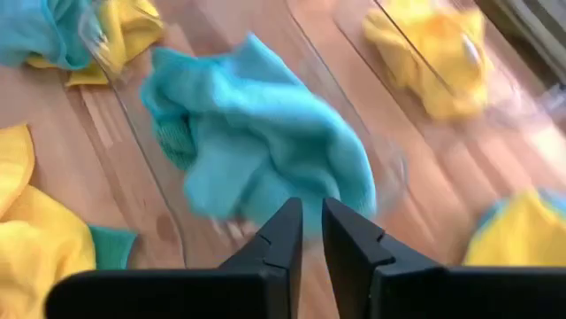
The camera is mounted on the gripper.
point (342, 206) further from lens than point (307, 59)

No.

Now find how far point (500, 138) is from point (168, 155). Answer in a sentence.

The real-world distance between point (168, 155) and point (500, 138) is approximately 36.9 centimeters.

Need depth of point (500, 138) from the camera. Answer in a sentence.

The range from the camera to point (500, 138) is 33.7 centimeters.

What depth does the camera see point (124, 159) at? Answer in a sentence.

The estimated depth of point (124, 159) from the camera is 30.8 centimeters.

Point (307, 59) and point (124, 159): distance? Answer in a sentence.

Going straight from point (307, 59) to point (124, 159) covers 23.8 centimeters.

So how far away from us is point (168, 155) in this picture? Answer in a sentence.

The depth of point (168, 155) is 25.7 centimeters.

